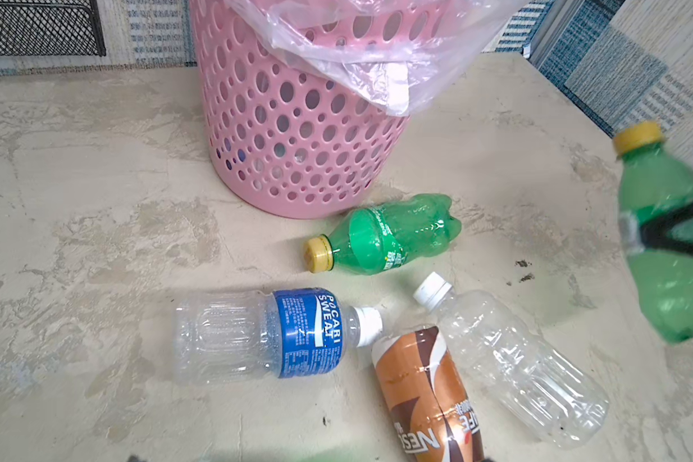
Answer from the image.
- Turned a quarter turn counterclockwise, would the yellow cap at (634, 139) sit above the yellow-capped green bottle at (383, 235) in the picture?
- yes
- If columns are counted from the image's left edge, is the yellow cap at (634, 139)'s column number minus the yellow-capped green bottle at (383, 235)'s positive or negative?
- positive
